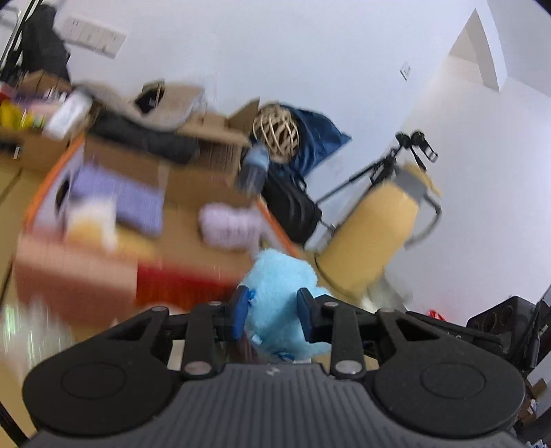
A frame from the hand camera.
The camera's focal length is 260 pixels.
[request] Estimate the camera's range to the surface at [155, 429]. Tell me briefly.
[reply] The depth of the surface at [155, 429] is 1.4 inches.
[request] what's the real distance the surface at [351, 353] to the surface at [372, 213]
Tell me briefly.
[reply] The Euclidean distance from the surface at [351, 353] to the surface at [372, 213] measures 18.2 inches.
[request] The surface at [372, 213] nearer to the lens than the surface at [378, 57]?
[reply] Yes.
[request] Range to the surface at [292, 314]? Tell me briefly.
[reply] The surface at [292, 314] appears at a camera distance of 5.7 inches.
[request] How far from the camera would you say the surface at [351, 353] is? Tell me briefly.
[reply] The estimated depth of the surface at [351, 353] from the camera is 2.6 inches.
